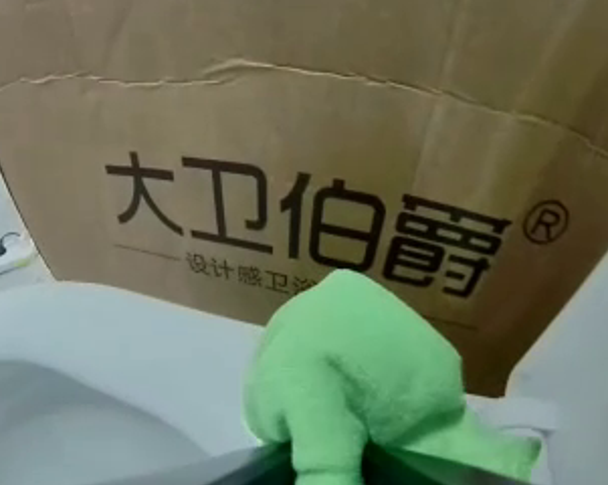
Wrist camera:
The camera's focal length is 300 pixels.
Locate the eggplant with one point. Not in the image.
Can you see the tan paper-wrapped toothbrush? No.
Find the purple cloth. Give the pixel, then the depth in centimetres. Not in frame.
Locate the cloth and estimate the distance from the camera (centimetres). (334, 397), 9.1 centimeters
